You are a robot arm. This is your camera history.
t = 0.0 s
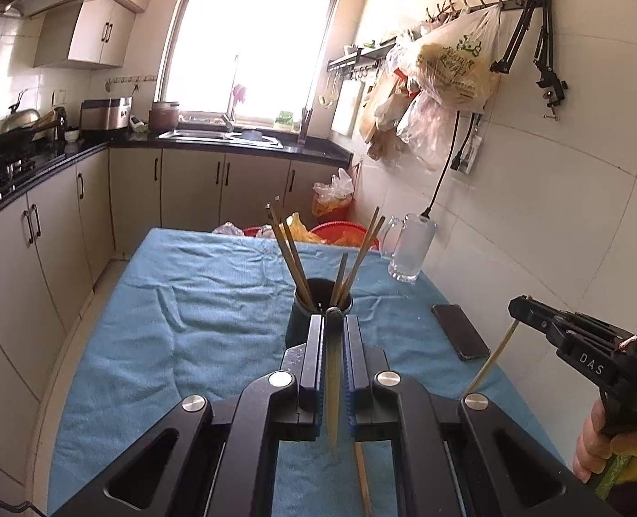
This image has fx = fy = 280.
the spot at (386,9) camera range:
114.7 cm
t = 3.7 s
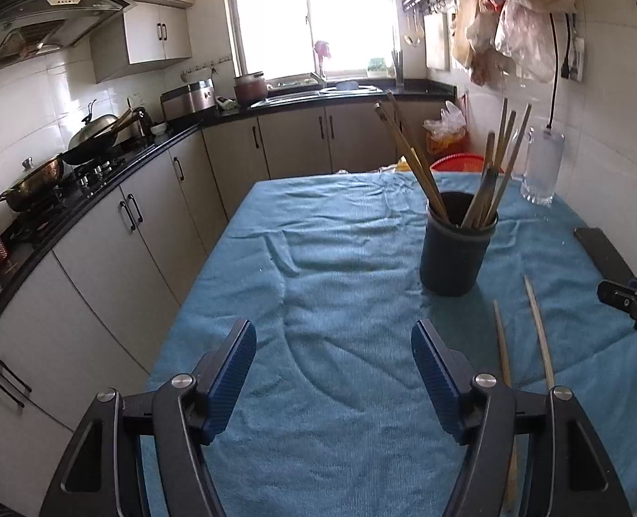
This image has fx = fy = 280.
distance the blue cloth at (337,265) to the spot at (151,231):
100.1 cm
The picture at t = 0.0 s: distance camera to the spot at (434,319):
55.2 cm
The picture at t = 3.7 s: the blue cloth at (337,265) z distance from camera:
37.6 cm
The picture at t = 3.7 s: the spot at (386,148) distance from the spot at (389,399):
144.2 cm
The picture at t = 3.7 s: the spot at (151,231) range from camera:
104.6 cm
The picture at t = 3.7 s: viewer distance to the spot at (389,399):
22.6 cm
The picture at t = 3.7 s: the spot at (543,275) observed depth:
30.1 cm
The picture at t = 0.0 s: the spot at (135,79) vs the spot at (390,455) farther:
the spot at (135,79)
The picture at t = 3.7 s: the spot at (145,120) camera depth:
137.6 cm
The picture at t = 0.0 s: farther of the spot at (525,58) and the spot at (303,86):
the spot at (303,86)
